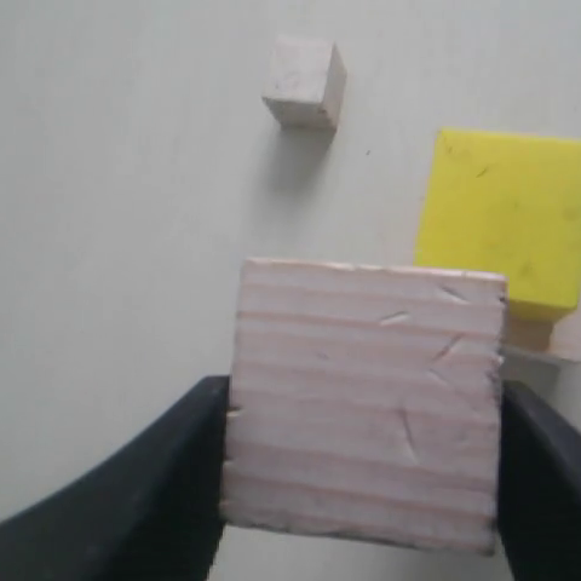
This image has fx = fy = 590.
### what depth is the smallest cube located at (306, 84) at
353 mm

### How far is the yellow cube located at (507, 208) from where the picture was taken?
217 mm

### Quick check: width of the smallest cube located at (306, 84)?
49 mm

